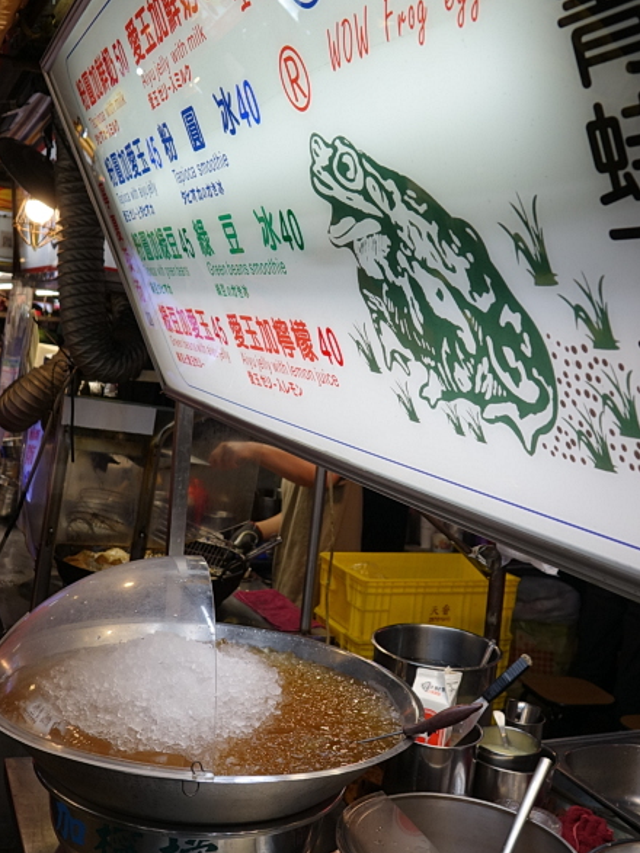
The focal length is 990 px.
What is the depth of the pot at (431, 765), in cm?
187.4
